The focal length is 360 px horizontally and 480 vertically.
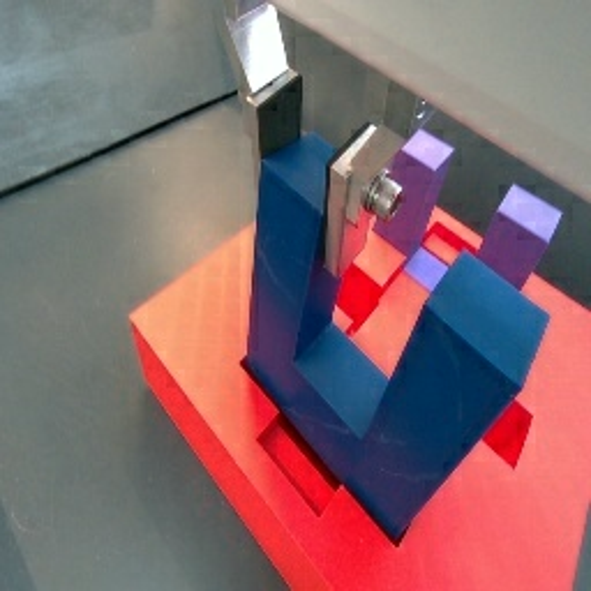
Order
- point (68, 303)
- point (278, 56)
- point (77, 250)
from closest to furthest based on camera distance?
point (278, 56) → point (68, 303) → point (77, 250)

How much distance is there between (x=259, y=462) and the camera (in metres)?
0.172

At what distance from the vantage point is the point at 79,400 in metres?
0.236

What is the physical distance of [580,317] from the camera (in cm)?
24.7

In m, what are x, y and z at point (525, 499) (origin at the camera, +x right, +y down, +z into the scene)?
(0.116, 0.075, 0.175)

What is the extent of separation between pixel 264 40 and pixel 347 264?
0.066 meters

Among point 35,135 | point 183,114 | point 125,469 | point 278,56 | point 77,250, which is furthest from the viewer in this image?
point 183,114

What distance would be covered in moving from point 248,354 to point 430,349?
4.06 inches

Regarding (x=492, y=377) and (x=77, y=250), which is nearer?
(x=492, y=377)

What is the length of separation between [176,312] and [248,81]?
12.3 cm

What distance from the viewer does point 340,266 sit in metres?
0.135

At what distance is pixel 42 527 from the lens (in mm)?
195

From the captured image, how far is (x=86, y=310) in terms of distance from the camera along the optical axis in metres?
0.275

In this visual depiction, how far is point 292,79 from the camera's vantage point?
130 mm

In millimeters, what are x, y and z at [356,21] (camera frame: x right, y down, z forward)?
(15, -44, 77)

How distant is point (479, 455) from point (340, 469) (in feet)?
0.245

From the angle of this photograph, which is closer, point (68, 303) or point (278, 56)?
point (278, 56)

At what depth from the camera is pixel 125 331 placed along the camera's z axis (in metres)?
0.268

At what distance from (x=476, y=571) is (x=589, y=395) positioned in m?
0.121

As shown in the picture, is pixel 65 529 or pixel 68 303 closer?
pixel 65 529

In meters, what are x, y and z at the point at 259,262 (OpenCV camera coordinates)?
(-0.013, -0.011, 0.158)

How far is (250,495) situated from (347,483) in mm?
47

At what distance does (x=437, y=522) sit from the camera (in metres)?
0.165
